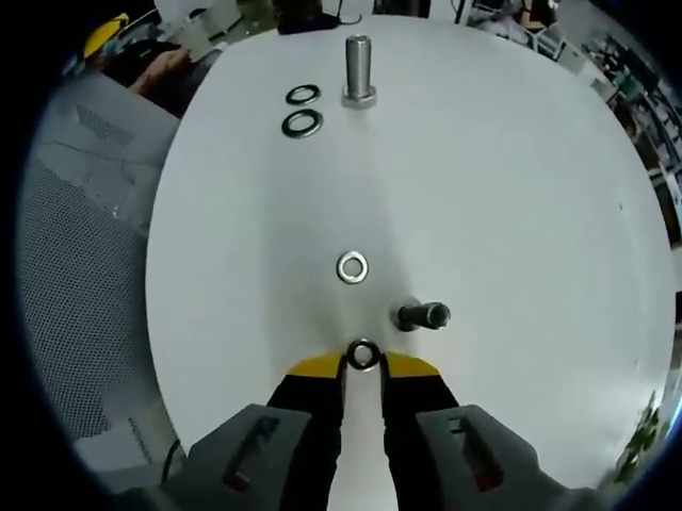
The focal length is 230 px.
Query: Which of point x=268, y=164 or point x=259, y=330 is the shorter distance from the camera?
Result: Point x=259, y=330
Query: Which object lies further away from the lens, point x=490, y=284 or point x=252, y=181?
Result: Point x=252, y=181
Query: What's the length of the vector from point x=421, y=295 to point x=259, y=330? No need to be exact.
Result: 0.10 m
